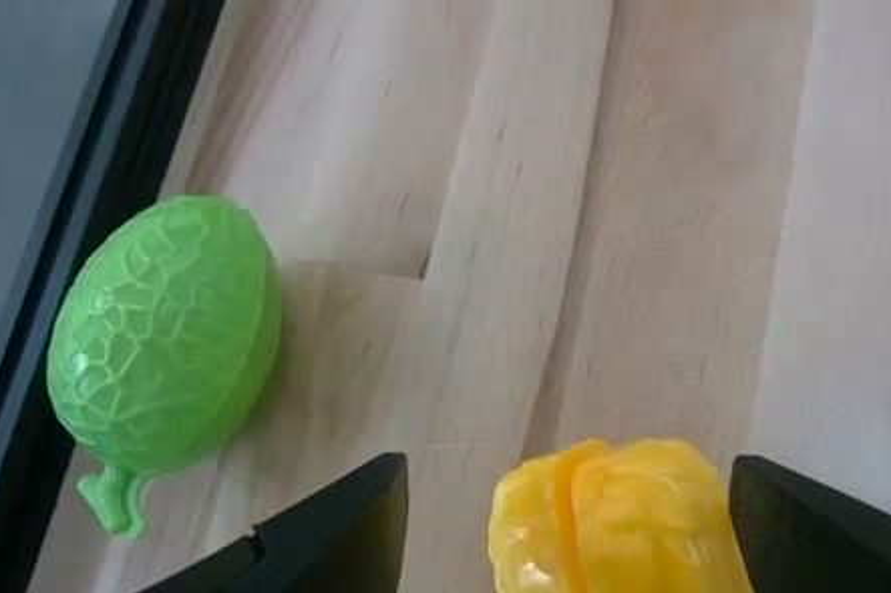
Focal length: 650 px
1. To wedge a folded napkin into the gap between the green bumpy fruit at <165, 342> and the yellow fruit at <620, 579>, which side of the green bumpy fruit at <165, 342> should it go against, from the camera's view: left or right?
right
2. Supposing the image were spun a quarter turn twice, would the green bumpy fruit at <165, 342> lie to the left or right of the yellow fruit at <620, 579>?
right
